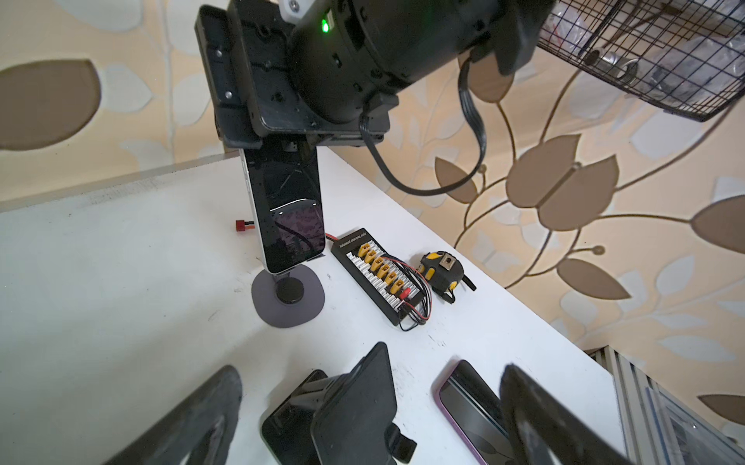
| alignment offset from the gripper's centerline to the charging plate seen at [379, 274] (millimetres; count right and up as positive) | [14, -128] |
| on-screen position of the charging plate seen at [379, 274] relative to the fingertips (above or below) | above |
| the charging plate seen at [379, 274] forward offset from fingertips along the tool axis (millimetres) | 243 |
